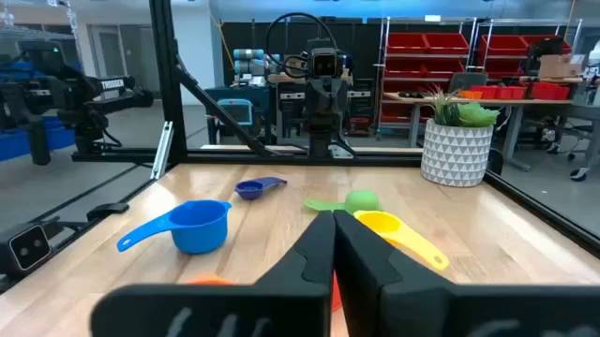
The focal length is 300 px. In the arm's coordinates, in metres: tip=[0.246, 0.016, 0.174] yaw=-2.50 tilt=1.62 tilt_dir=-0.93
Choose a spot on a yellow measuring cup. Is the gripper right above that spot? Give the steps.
Yellow measuring cup: pixel (382, 221)
Going straight down, the gripper lands: below the image
Gap right in the image ≈ 0.102 m
Gap up in the image ≈ 0.292 m
Image right, in the arm's axes = (cos(yaw), sin(yaw)) = (cos(-2.50), sin(-2.50)) = (-0.801, -0.598)
Image up, in the arm's axes = (-sin(yaw), cos(yaw)) = (0.598, -0.801)
Move = gap right × image right + gap up × image up = 0.102 × (-0.801, -0.598) + 0.292 × (0.598, -0.801) = (0.093, -0.295) m
Goal = tip + move = (0.246, 0.016) + (0.093, -0.295) = (0.339, -0.279) m
Length of the move = √(0.093² + (-0.295)²) = 0.309 m
Lined up (within 0.02 m)? 0.309 ≥ 0.02, so no
